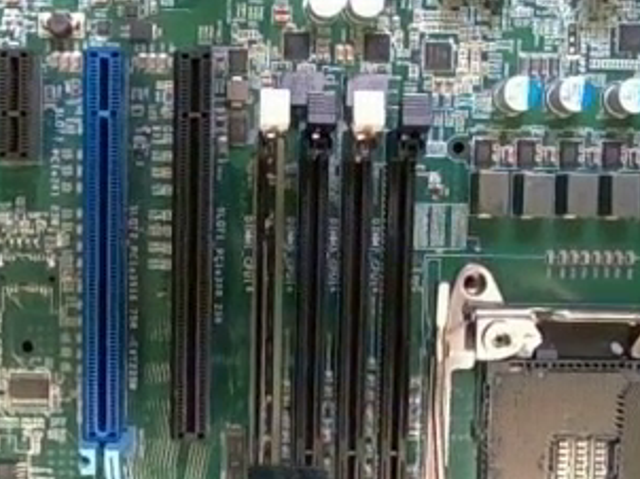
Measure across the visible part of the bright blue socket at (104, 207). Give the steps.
True size ≈ 9.0 cm
Opposite edges: (104, 47), (104, 444)
Apparent size = 444 - 47 = 397 px
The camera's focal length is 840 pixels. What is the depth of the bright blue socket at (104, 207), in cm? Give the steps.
Distance from the camera = focal length * true size / apparent size = 840 * 9.0 / 397 = 19.0 cm
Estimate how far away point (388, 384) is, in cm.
19.8
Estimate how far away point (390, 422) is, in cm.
19.9
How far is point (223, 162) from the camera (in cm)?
19.6
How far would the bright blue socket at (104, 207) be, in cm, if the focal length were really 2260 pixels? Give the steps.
Distance from the camera = focal length * true size / apparent size = 2260 * 9.0 / 397 = 51.2 cm
